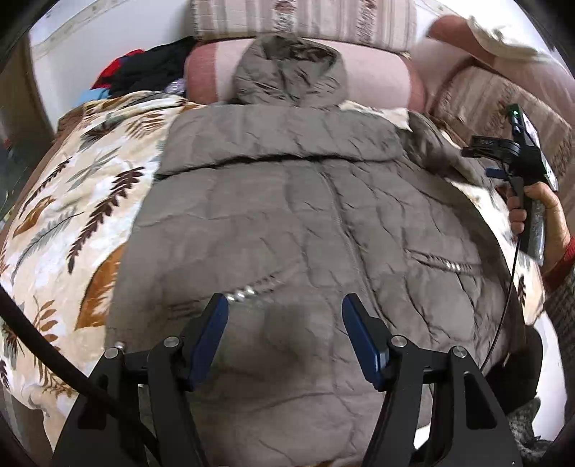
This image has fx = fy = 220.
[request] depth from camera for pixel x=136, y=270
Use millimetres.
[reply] 190 mm
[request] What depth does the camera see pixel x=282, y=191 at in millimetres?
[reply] 270 mm
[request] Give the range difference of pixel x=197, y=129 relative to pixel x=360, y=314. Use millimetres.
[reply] 202 mm
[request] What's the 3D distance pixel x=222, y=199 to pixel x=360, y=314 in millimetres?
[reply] 211 mm
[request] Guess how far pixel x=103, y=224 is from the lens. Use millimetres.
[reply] 250 mm
